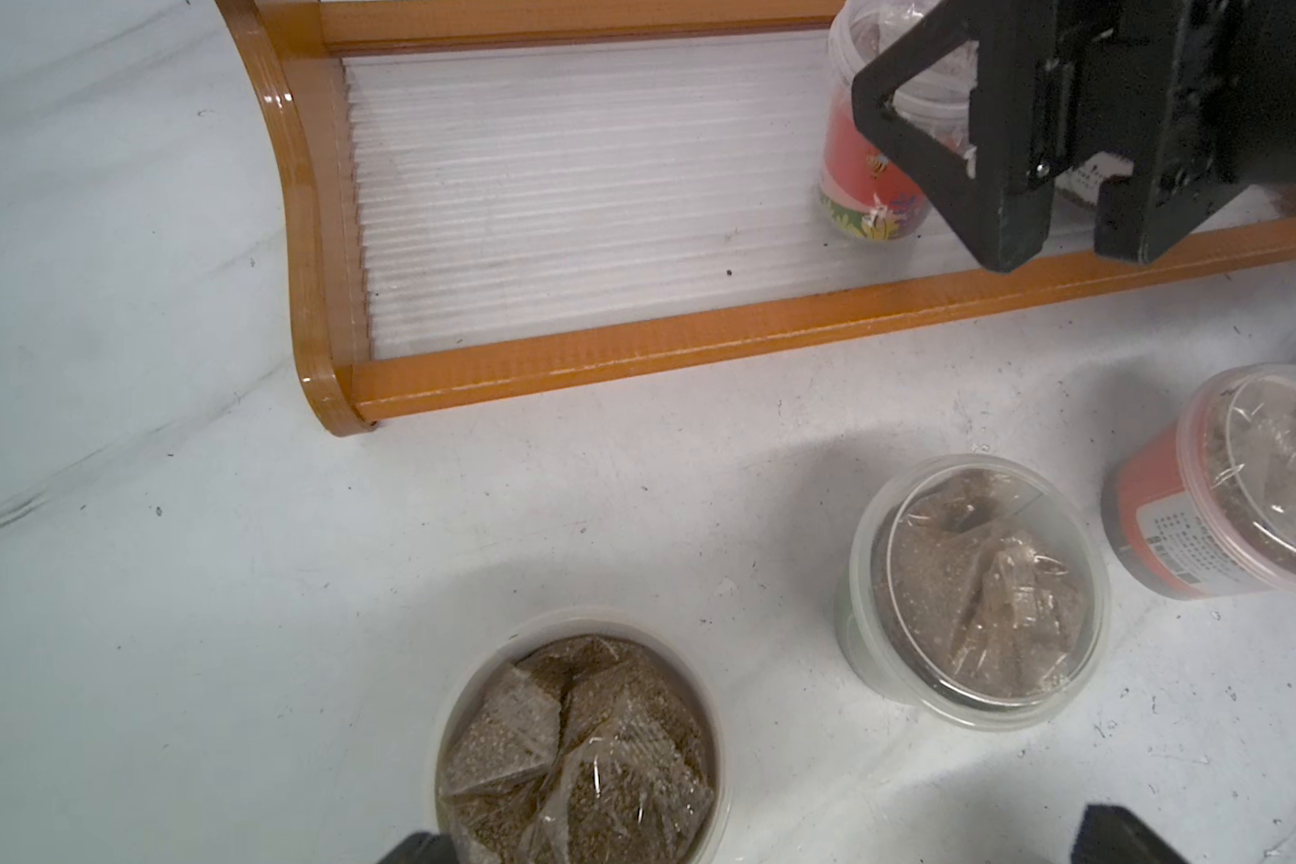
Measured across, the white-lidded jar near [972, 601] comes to 7.5 cm.
